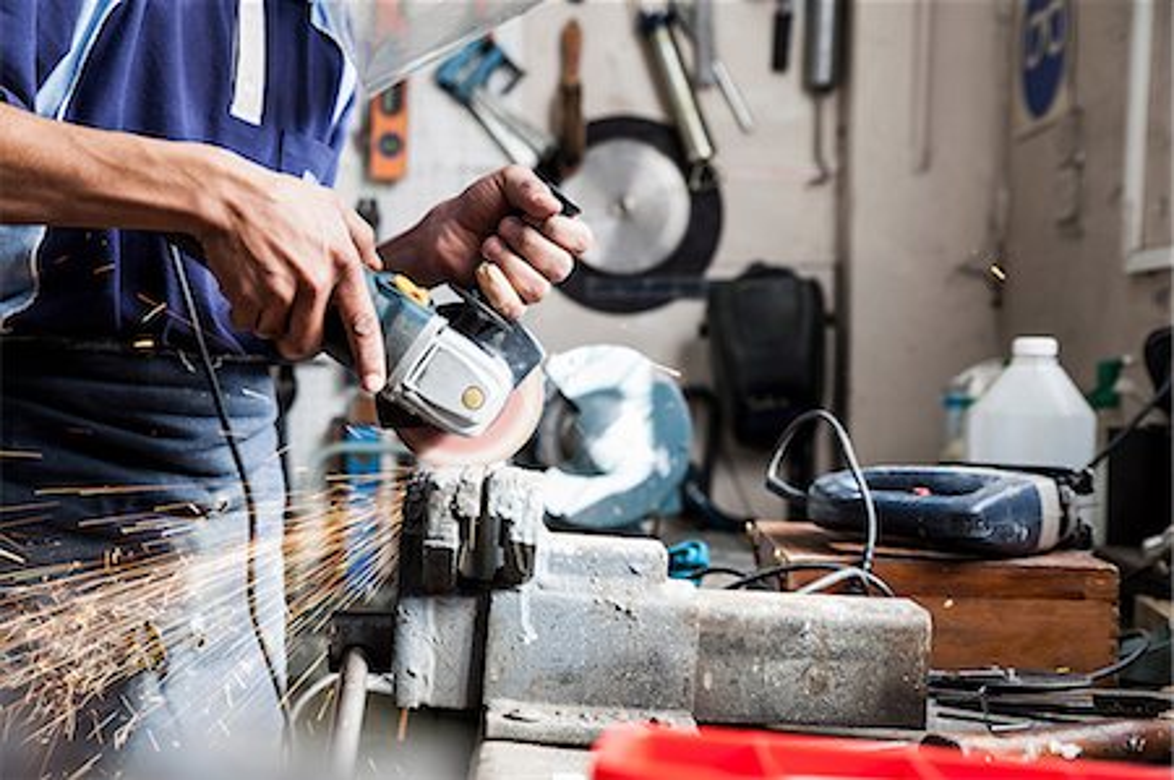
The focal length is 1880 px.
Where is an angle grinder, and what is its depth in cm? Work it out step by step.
Location: (455, 371)
Edge pixels: (376, 277), (517, 450)
Size in pixels = sqrt((517 - 376)^2 + (450 - 277)^2) = 223 px
True size: about 15.2 cm
Depth = focal length * true size / size in pixels = 1880 * 15.2 / 223 = 128.1 cm
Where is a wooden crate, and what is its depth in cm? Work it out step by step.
Location: (979, 598)
Edge pixels: (755, 543), (1115, 632)
Size in pixels = sqrt((1115 - 755)^2 + (632 - 543)^2) = 371 px
True size: about 26.4 cm
Depth = focal length * true size / size in pixels = 1880 * 26.4 / 371 = 133.8 cm
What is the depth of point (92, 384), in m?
1.363
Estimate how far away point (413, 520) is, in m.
1.112
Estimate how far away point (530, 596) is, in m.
1.102
